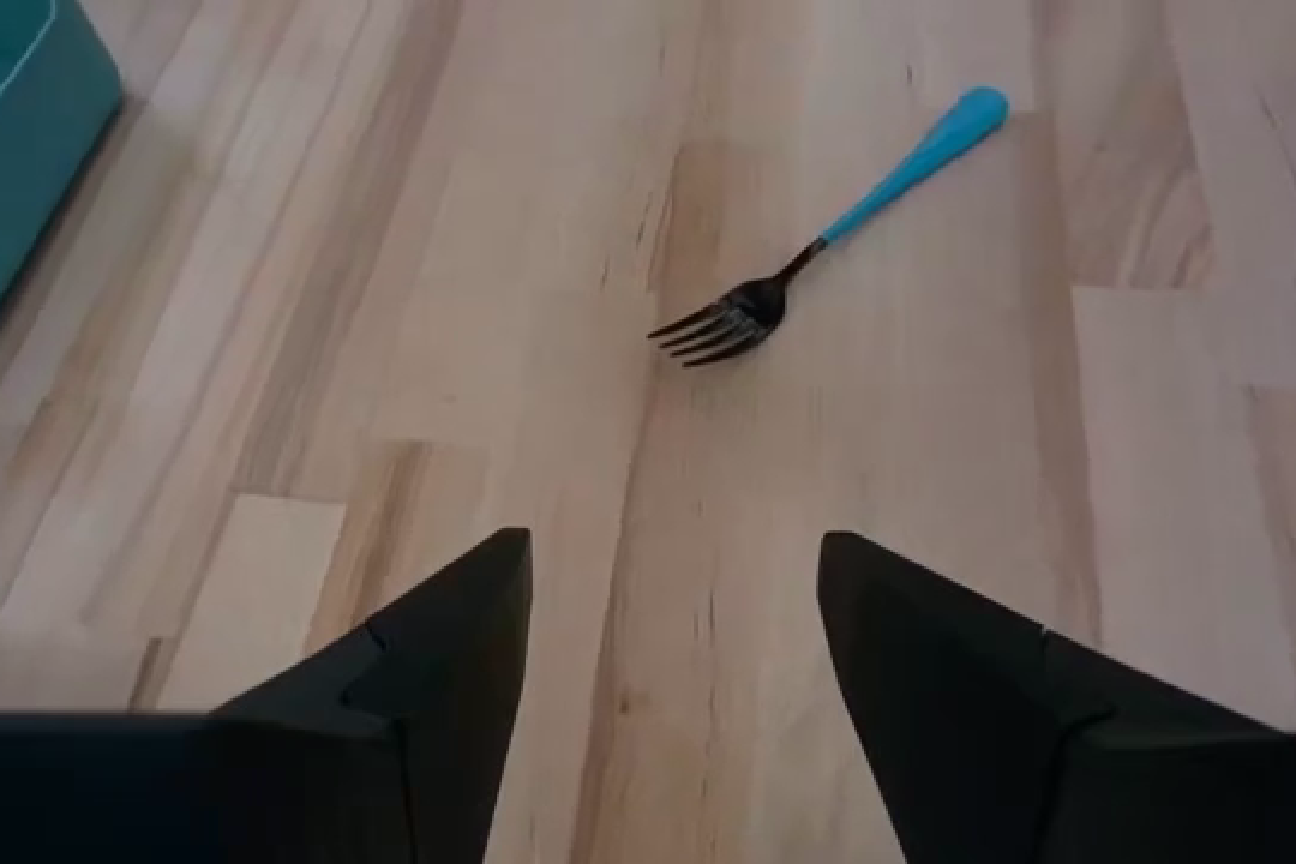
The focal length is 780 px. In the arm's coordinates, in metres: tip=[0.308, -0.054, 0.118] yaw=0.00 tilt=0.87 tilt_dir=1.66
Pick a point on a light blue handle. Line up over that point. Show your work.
Light blue handle: pixel (829, 236)
Going straight down, the gripper lands at: (702, 724)
Error right in the picture ≈ 0.054 m
Error up in the picture ≈ 0.162 m
Picture right, in the arm's axes = (cos(yaw), sin(yaw)) = (cos(0.00), sin(0.00)) = (1.000, 0.000)
Picture up, in the arm's axes = (-sin(yaw), cos(yaw)) = (0.000, 1.000)
Move = error right × picture right + error up × picture up = 0.054 × (1.000, 0.000) + 0.162 × (0.000, 1.000) = (0.054, 0.162) m
Goal = tip + move = (0.308, -0.054) + (0.054, 0.162) = (0.362, 0.108) m
Length of the move = √(0.054² + 0.162²) = 0.171 m
Lined up before the move (within 0.02 m)? 0.171 ≥ 0.02, so no
